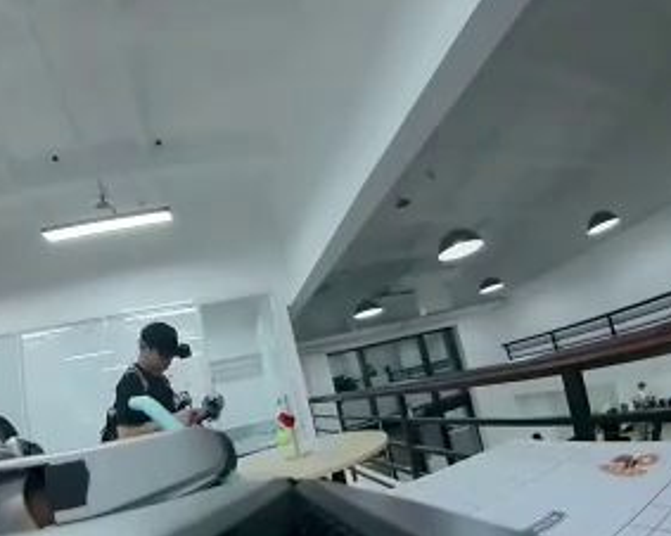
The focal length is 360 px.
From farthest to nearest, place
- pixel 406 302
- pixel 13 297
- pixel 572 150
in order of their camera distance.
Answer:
pixel 406 302, pixel 572 150, pixel 13 297

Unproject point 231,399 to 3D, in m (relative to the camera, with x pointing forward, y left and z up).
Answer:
(3.728, 1.165, -1.481)

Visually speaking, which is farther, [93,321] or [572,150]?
[572,150]

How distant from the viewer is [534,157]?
4418 mm

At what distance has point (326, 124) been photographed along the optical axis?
2559 millimetres

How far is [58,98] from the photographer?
2.37m

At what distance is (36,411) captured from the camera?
2.92 m

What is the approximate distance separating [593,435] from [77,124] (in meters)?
4.02

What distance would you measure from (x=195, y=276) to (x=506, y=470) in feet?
12.40

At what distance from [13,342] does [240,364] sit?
8.947ft

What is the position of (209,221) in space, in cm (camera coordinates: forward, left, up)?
(417.3, 151.4, 58.4)

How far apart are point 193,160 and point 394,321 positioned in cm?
432.4

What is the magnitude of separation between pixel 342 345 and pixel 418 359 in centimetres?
146.2

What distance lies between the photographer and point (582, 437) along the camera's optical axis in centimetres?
95.3

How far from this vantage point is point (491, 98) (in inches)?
131.17

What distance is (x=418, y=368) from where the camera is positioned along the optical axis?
6.38 m

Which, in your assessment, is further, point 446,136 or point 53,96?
point 446,136

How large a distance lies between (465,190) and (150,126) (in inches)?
153.17

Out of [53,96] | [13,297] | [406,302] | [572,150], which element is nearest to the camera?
[53,96]

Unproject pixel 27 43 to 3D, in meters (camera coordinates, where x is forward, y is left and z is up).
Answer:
(1.855, 2.165, 1.724)

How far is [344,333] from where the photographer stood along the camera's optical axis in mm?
6242

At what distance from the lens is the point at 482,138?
3864 mm

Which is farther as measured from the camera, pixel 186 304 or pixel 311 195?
pixel 186 304
